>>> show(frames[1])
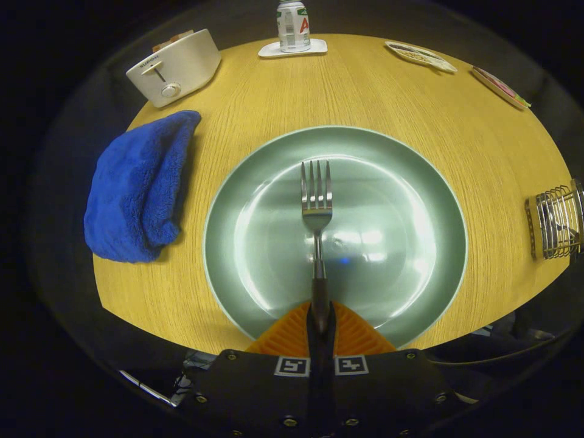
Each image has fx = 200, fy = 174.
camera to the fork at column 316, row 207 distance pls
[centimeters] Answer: Roughly 14.4 cm.
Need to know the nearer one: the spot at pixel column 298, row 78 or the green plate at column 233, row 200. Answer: The green plate at column 233, row 200.
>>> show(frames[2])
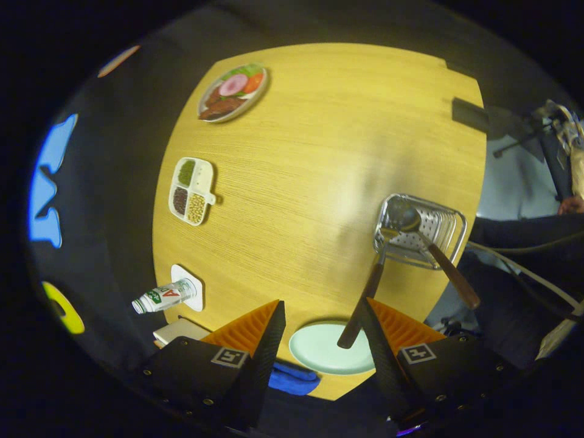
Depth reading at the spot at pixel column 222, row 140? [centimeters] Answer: Roughly 39.7 cm.
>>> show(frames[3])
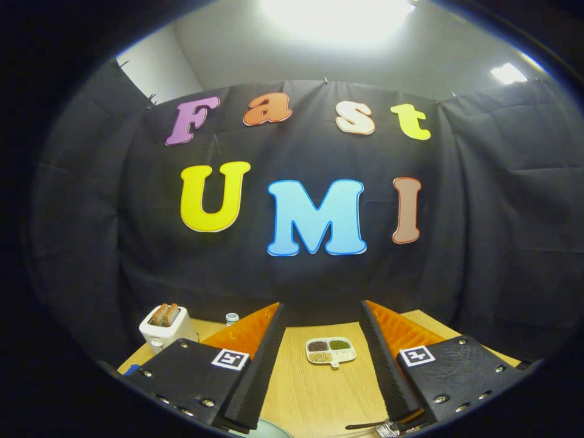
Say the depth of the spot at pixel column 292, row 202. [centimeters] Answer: Roughly 67.2 cm.
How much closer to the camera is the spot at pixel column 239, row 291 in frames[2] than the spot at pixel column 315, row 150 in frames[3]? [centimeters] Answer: 29.5 cm.
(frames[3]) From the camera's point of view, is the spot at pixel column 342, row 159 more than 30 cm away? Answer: Yes.
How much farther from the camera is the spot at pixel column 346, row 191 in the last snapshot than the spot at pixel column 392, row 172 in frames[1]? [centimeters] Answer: 52.5 cm.
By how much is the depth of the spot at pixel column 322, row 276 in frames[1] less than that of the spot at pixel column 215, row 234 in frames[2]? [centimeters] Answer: 27.2 cm.
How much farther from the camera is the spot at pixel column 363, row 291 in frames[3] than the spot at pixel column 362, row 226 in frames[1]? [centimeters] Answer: 54.4 cm.
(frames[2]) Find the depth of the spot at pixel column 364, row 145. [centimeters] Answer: Roughly 27.7 cm.
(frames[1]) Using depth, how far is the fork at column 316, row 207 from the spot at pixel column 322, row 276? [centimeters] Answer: Roughly 5.8 cm.
